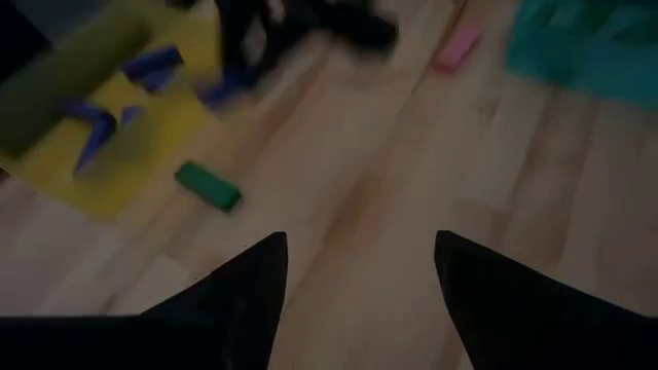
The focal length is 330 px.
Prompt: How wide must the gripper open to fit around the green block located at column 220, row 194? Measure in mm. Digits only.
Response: 26

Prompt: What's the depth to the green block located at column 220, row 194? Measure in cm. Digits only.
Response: 33.6

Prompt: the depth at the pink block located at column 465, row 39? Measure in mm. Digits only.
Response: 420

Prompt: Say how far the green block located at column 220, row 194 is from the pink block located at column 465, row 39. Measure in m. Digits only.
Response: 0.354

